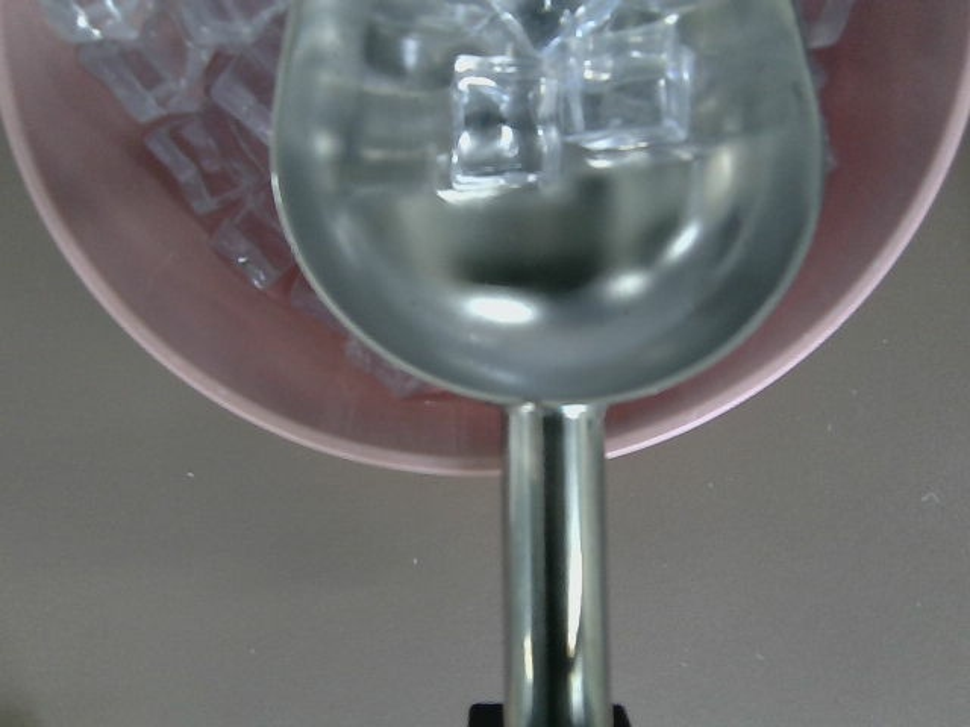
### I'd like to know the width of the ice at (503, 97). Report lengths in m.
0.021 m

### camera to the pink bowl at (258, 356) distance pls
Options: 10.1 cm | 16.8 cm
16.8 cm

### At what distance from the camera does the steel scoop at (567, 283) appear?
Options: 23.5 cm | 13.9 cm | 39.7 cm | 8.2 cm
13.9 cm

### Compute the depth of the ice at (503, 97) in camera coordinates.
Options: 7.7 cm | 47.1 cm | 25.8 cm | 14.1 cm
14.1 cm

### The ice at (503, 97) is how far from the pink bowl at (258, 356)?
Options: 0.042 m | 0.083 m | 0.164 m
0.083 m

